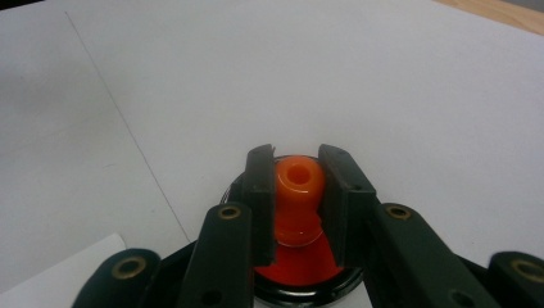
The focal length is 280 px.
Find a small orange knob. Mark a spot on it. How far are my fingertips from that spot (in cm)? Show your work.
Where the fingertips would meet: at (293, 169), depth ~ 11.2 cm
Small orange knob: at (299, 172), depth ~ 9.7 cm
Forward = object depth - fingertip depth = 9.7 - 11.2 = -1.5 cm
Right of the fingertips ~ 0.1 cm
Down from the fingertips ~ 0.0 cm
Distance = sqrt(forward**2 + right**2 + down**2) = sqrt((-1.5)**2 + 0.1**2 + 0.0**2) = 1.5 cm
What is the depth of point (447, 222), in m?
0.126
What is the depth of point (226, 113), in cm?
18.1
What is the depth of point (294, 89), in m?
0.193
